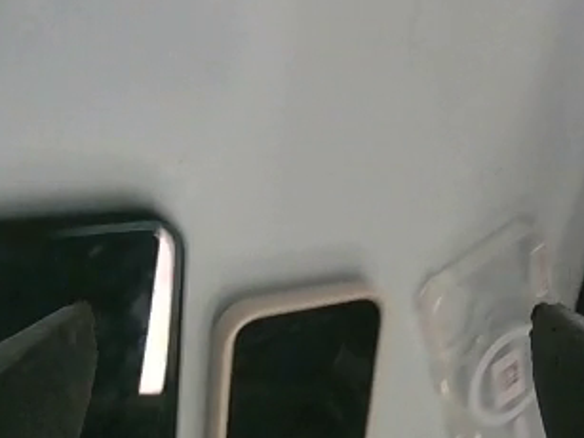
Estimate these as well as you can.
depth of the surface at <126, 210>
(in m) A rough figure will do. Reply in plain English.
Answer: Looking through the camera, the surface at <126, 210> is about 0.25 m away.
Assess if the surface at <573, 151> is at a larger distance from the camera than the surface at <103, 181>.
Answer: Yes.
how far between the surface at <122, 282> and the surface at <573, 151>
(in m) A rough figure will do. Reply in plain English.
Answer: The actual distance between the surface at <122, 282> and the surface at <573, 151> is close to 0.23 m.
Estimate the distance between the camera and the surface at <225, 385>. (in m) A rough figure will do. Reply in plain English.
Answer: Measured from the camera, the surface at <225, 385> is 0.28 m away.
Which is at a greater distance from the camera, the surface at <122, 282> or the surface at <312, 280>? Reply in plain English.
Answer: Of the surface at <122, 282> and the surface at <312, 280>, the one sitting further away is the surface at <312, 280>.
The surface at <312, 280> is how far from the surface at <103, 181>? (in m) A rough figure will do. Reply in plain English.
Answer: From the surface at <103, 181> to the surface at <312, 280> it is 0.10 m.
Find the distance between the surface at <316, 19> and the camera. (in m) A rough figure will do. Reply in plain English.
Answer: The distance between the camera and the surface at <316, 19> comes out to 0.26 m.
